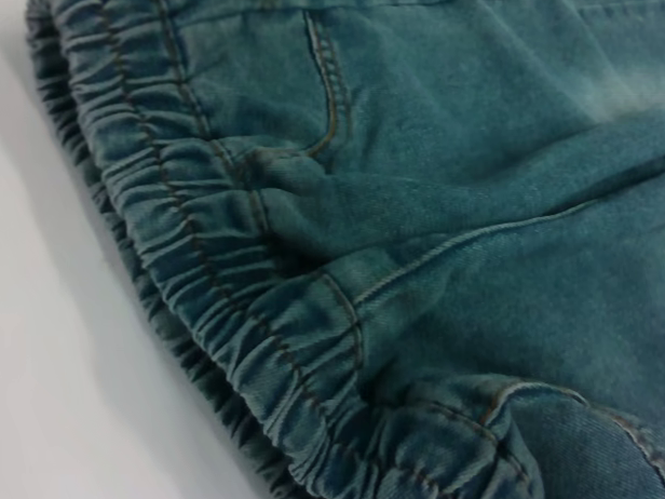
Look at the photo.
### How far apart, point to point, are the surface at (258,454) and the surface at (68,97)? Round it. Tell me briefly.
About 0.13 meters, straight-line.

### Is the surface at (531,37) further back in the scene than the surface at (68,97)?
yes

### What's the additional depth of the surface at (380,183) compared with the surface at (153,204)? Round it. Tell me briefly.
Depth difference is 0.04 meters.

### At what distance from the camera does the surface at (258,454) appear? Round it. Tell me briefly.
Close to 0.20 meters.

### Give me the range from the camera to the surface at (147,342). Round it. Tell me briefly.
It's 0.21 meters away.

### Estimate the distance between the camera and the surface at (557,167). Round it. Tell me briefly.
It's roughly 0.29 meters from the lens.

